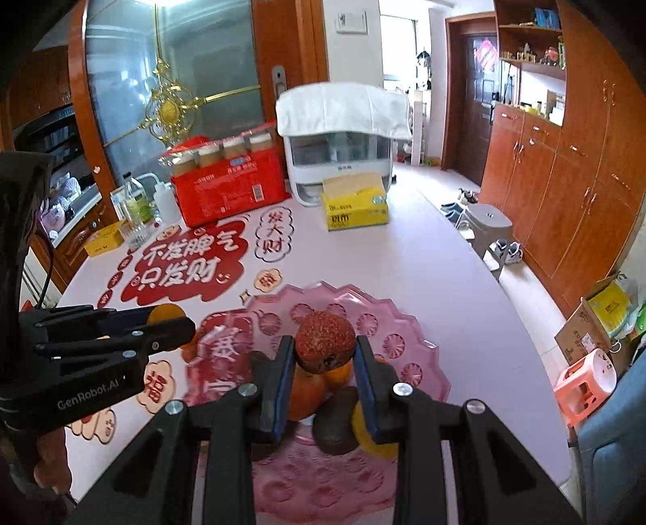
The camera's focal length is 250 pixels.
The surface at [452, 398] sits 25.1 cm from the camera.
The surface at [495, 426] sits 5.3 cm from the camera.
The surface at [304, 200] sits 58.2 cm from the camera.
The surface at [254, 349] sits 28.9 cm from the camera.
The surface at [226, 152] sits 51.1 cm from the camera.
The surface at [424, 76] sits 207.5 cm from the camera.
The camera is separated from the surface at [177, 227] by 60.5 cm.
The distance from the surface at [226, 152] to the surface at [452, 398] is 65.6 cm.
